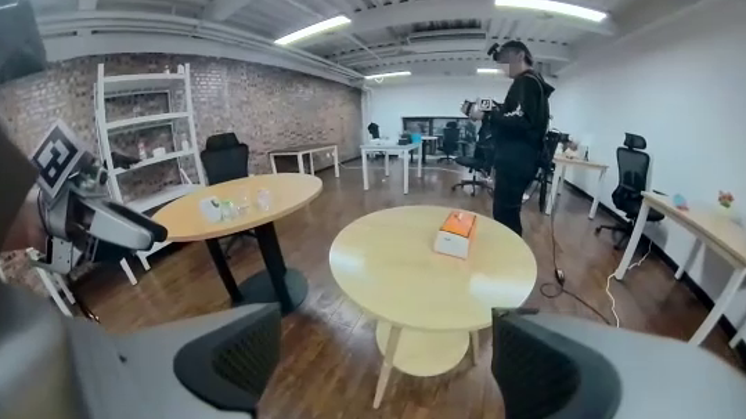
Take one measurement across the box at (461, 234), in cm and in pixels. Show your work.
Real span ≈ 8.4 cm
Edges: (441, 229), (473, 237)
Apparent span = √((473 − 441)² + (237 − 229)²) = 33 px
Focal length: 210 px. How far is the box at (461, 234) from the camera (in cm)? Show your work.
Depth = focal length × real span / apparent span = 210 × 8.4 / 33 = 53.5 cm
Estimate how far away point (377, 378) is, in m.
0.803
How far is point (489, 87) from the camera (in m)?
4.675
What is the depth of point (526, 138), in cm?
95.8
